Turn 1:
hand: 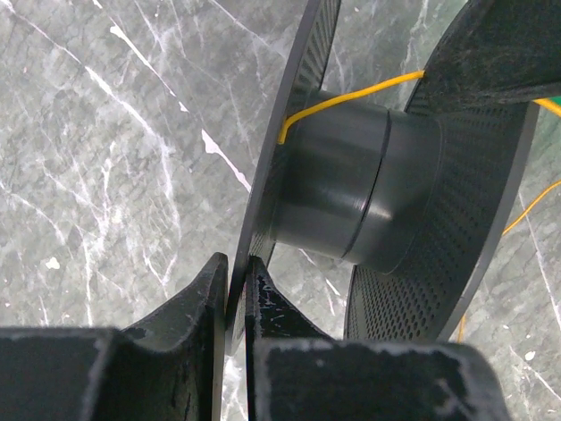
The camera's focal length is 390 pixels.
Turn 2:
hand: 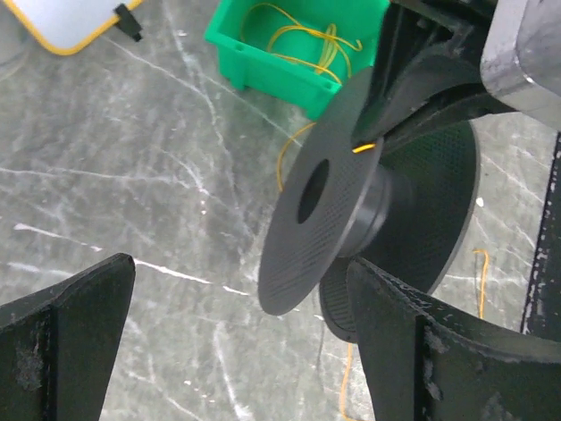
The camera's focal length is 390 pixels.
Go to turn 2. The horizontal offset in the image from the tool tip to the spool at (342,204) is 5.6 centimeters right.
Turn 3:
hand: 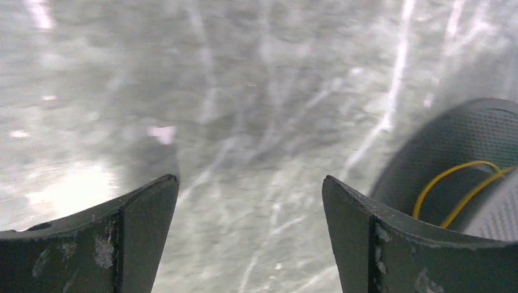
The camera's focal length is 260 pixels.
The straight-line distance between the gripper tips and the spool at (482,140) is 20.6 centimeters.
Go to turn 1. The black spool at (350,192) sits 5.8 centimeters from the gripper's fingertips.
